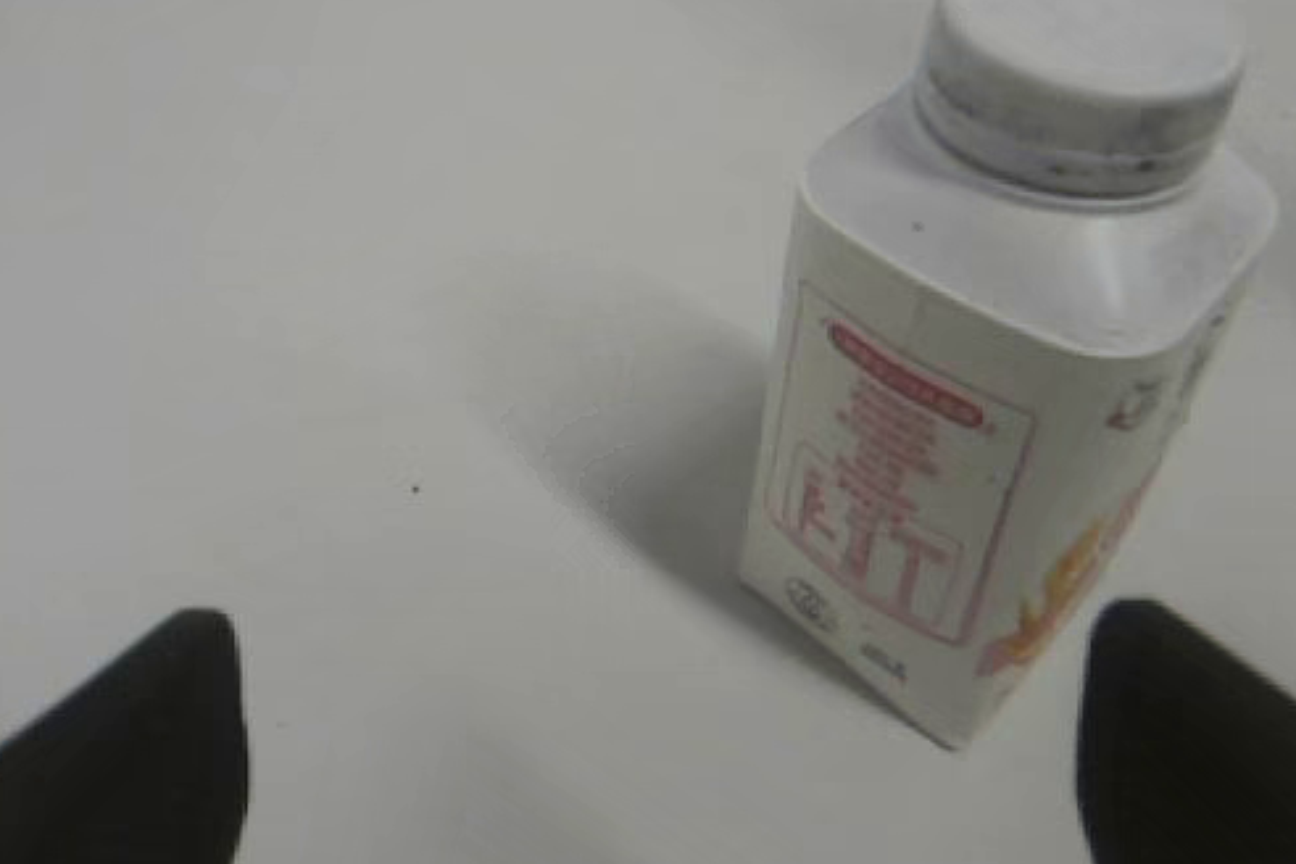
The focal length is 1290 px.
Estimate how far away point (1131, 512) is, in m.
0.202
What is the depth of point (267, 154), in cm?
32.5
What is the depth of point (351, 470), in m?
0.257
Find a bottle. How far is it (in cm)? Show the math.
Location: (978, 470)
Edges: (792, 222), (1182, 423)
Apparent size = √((1182 − 792)² + (423 − 222)²) = 439 px
Actual size ≈ 6.3 cm
Depth = focal length × actual size / apparent size = 1290 × 6.3 / 439 = 18.5 cm
